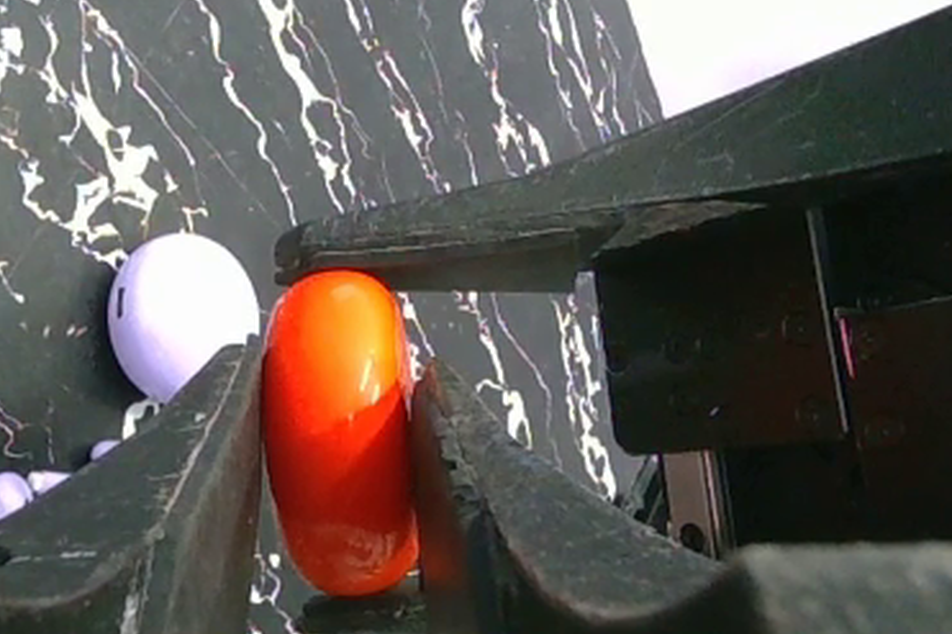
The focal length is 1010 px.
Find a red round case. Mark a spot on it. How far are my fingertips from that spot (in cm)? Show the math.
Where the fingertips would meet: at (333, 376), depth ~ 14.9 cm
Red round case: at (342, 473), depth ~ 13.2 cm
Forward = object depth - fingertip depth = 13.2 - 14.9 = -1.7 cm
Right of the fingertips ~ 0.1 cm
Down from the fingertips ~ 1.1 cm
Total distance = sqrt(forward**2 + right**2 + down**2) = sqrt((-1.7)**2 + 0.1**2 + 1.1**2) = 2.0 cm
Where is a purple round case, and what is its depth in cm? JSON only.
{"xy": [180, 314], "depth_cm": 27.5}
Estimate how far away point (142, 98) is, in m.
0.305
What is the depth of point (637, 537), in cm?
8.2
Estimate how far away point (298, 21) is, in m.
0.377
